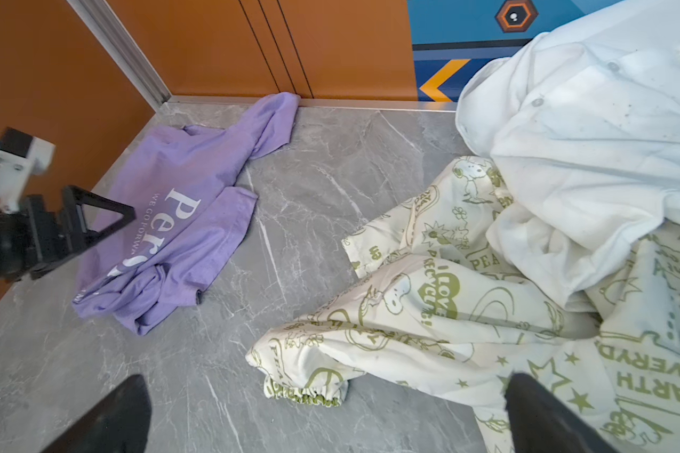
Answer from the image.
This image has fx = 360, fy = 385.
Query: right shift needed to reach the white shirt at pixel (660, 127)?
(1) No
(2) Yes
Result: (2) Yes
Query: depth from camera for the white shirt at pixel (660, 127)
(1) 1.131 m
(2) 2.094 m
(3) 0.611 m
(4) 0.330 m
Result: (4) 0.330 m
